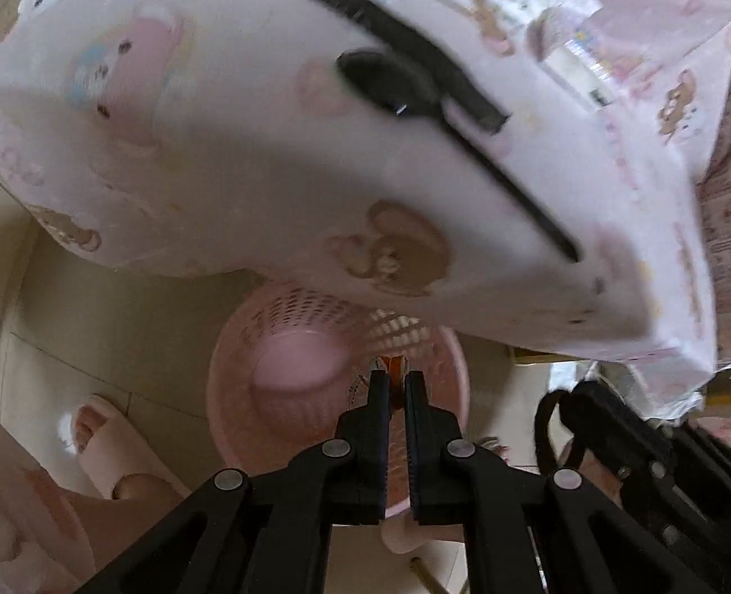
**Question:** What depth does the camera see the spot at pixel (344,70) at?
a: 5.9 in
b: 3.8 in
**Answer:** b: 3.8 in

**Question:** Tell me the distance from the camera to the spot at pixel (519,93).
a: 23.2 in
b: 11.1 in
c: 5.3 in
d: 48.8 in
**Answer:** c: 5.3 in

**Question:** depth from camera for the spot at pixel (171,172)
a: 7.9 in
b: 4.0 in
**Answer:** b: 4.0 in

**Question:** How far from the spot at pixel (171,172) is the spot at pixel (519,93)?
a: 2.9 in
b: 6.1 in
c: 13.2 in
**Answer:** b: 6.1 in

**Question:** Estimate the distance that separates the spot at pixel (350,78) and the spot at pixel (339,538).
a: 23.0 in
b: 10.7 in
**Answer:** a: 23.0 in

